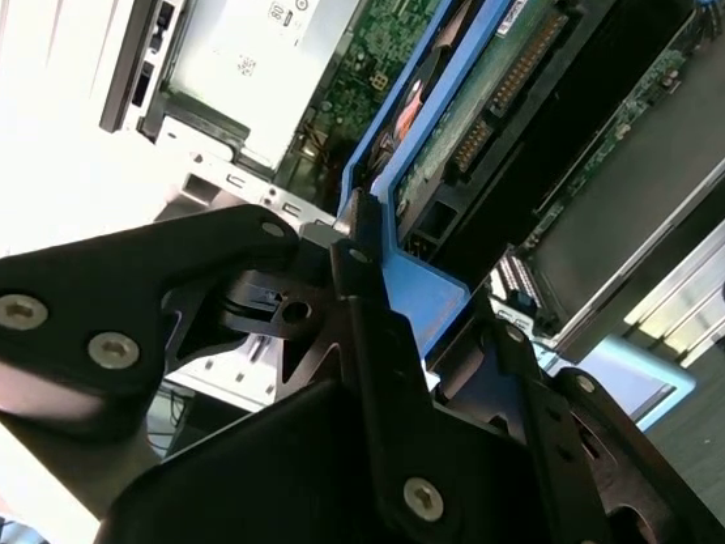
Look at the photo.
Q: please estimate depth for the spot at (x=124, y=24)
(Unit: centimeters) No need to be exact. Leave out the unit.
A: 27
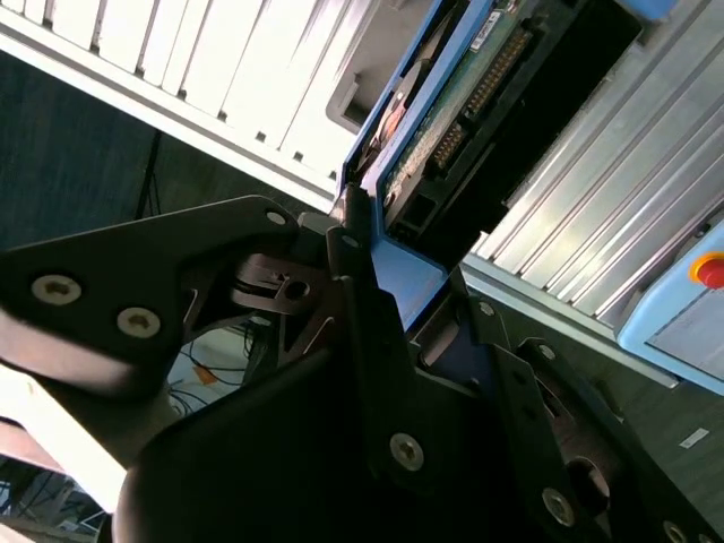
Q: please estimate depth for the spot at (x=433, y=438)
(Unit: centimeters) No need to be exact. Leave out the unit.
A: 7
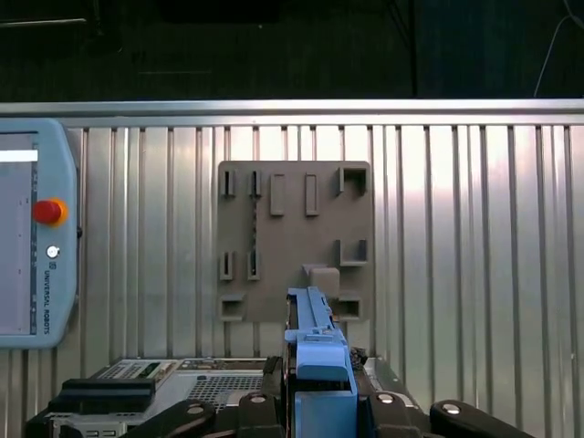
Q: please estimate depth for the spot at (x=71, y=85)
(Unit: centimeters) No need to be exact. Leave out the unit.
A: 130
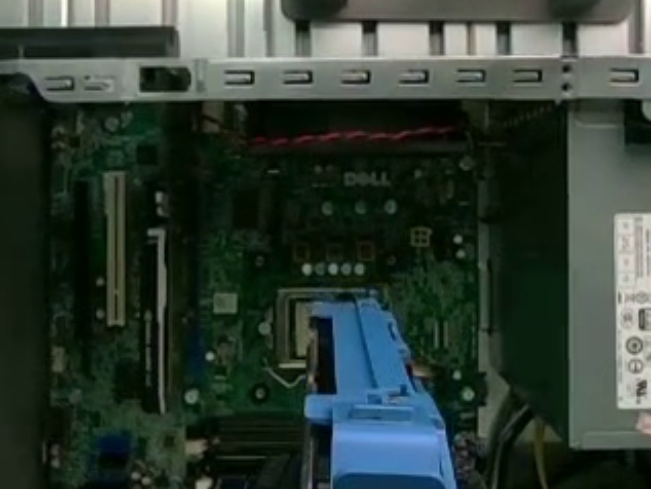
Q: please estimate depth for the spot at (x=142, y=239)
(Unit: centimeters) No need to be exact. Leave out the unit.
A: 46
